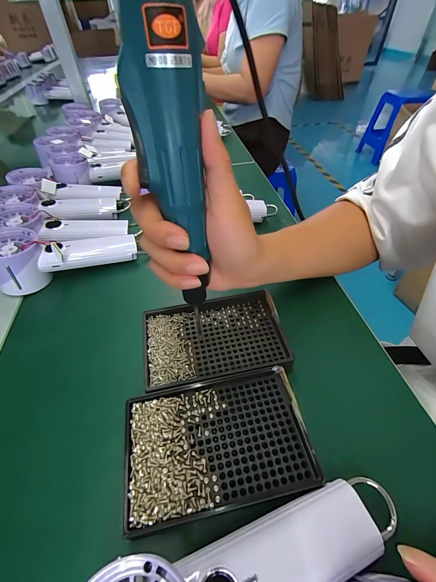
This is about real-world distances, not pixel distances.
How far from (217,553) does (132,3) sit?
11.35 inches

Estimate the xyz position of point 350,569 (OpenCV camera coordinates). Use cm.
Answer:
(7.6, 15.9, 15.1)

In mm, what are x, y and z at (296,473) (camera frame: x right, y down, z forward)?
(57, 132, 192)

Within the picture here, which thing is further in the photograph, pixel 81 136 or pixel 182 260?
pixel 81 136

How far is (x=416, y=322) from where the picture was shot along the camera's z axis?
0.920 feet

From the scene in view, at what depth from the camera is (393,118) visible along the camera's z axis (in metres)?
2.044

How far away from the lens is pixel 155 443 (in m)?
0.205

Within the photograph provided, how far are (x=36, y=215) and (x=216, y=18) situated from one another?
1.473m

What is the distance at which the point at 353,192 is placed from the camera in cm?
33.2

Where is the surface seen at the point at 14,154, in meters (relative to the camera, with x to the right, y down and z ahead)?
(-1.342, -0.901, 1.747)

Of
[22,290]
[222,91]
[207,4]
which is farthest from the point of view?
[207,4]

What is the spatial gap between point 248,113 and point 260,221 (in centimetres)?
73.2

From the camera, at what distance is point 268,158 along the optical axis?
43.65 inches

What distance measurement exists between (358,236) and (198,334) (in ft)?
0.693

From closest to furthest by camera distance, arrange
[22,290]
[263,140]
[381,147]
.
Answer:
1. [22,290]
2. [263,140]
3. [381,147]

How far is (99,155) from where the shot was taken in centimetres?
56.1

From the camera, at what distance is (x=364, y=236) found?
1.000ft

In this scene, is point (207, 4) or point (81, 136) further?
point (207, 4)

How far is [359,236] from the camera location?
30.1 centimetres

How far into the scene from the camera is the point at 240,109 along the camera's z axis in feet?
3.159

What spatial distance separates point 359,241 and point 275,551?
287 millimetres

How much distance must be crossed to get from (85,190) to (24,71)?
1.949 meters
